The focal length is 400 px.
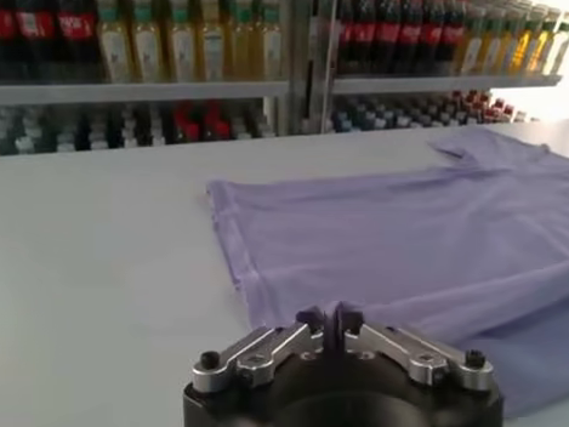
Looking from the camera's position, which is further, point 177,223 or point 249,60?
point 249,60

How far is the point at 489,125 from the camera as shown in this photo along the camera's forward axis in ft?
2.196

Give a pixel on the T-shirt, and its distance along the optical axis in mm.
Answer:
(464, 245), 381 mm

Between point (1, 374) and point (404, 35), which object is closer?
point (1, 374)

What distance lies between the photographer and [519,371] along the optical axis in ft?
0.845

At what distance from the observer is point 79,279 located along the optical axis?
1.035 feet

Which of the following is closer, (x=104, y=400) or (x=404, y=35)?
(x=104, y=400)

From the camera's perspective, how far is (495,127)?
2.190 feet

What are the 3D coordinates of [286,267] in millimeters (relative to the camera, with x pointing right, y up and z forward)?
(3, -46, 341)

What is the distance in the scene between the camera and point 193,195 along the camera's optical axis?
42.6 centimetres

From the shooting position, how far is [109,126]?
1132 mm

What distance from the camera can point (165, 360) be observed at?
25.9 centimetres

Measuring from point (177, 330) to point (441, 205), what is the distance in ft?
1.020

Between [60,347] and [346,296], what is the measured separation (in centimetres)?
20.2

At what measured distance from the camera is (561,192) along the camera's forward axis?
1.590ft

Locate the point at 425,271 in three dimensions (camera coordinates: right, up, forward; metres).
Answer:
(0.125, -0.051, 0.347)

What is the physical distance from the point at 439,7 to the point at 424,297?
104.9cm

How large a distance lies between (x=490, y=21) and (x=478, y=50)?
83mm
